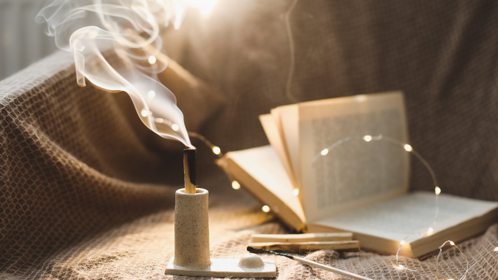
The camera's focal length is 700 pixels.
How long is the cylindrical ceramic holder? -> Around 2.9 inches
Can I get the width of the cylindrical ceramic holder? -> Around 1.3 inches
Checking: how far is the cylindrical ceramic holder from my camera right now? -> Around 27.4 inches
